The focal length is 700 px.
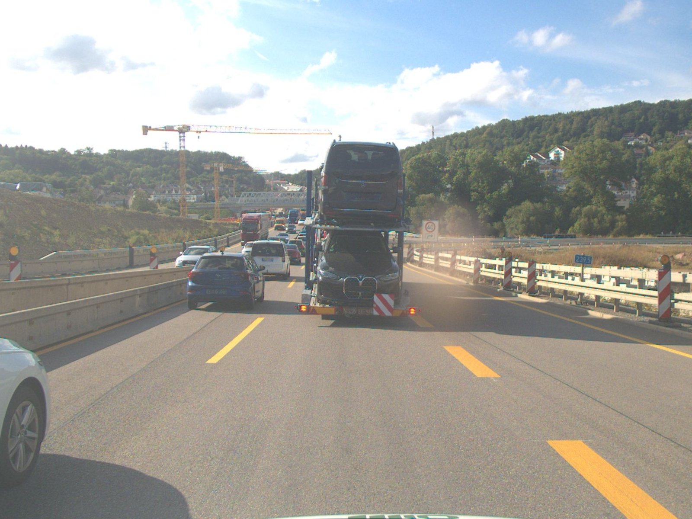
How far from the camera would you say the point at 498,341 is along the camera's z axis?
40.5 feet

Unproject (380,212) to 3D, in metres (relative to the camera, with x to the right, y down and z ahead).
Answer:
(0.75, -0.97, 15.04)

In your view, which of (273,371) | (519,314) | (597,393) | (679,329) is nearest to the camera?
(597,393)

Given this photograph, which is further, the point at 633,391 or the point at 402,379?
the point at 402,379

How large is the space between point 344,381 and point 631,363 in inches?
175

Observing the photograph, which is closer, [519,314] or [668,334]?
[668,334]

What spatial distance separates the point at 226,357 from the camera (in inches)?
409

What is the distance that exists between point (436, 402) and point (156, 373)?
3.68 metres

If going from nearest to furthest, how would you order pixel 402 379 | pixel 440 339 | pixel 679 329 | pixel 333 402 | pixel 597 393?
pixel 333 402, pixel 597 393, pixel 402 379, pixel 440 339, pixel 679 329

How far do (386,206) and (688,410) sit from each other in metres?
8.83

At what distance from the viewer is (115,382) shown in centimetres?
829

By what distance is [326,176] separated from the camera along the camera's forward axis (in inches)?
593

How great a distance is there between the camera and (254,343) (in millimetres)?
11799

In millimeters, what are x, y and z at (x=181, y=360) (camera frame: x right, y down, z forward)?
(-2331, 1368, 9985)

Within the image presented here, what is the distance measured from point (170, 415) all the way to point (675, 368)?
6956mm

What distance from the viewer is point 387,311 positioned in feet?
47.1

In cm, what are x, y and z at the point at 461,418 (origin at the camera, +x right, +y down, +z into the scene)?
(110, 144, 662)

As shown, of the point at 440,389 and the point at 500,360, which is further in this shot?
the point at 500,360

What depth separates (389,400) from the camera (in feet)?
24.0

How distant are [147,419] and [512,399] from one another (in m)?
3.68

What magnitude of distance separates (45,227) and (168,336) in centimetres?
4217

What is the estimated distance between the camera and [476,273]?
3336 centimetres

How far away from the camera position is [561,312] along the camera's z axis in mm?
18426
